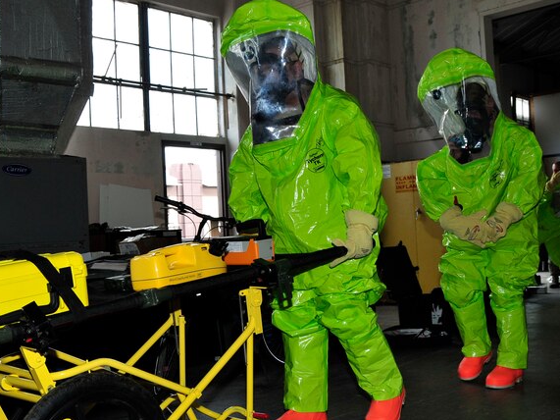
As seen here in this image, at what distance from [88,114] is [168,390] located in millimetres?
5310

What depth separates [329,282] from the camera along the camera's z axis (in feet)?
8.38

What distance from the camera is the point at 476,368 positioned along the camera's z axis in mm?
3539

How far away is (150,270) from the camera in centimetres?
196

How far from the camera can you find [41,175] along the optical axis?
161 inches

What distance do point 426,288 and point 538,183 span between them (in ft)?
11.6

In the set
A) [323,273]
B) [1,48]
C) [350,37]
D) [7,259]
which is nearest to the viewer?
[7,259]

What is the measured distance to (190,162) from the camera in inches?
319

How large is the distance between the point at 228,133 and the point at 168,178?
1.09 metres

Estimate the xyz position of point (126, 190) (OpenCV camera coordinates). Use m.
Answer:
(-1.73, -0.22, 7.19)

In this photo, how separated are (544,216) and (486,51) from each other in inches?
83.9

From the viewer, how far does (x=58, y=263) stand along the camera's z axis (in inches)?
71.9

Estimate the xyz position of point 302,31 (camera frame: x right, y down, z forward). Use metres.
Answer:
(0.09, -0.75, 2.70)

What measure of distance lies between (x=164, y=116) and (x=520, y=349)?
5.54m

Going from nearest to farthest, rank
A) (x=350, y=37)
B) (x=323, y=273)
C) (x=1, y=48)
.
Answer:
(x=323, y=273), (x=1, y=48), (x=350, y=37)

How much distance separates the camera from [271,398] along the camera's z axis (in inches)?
136

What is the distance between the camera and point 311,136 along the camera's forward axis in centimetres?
266

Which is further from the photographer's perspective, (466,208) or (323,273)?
(466,208)

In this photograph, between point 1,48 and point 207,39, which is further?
point 207,39

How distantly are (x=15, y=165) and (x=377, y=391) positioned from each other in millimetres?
2624

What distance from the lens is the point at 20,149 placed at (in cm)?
422

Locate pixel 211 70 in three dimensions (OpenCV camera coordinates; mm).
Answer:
(-900, -1830, 8391)
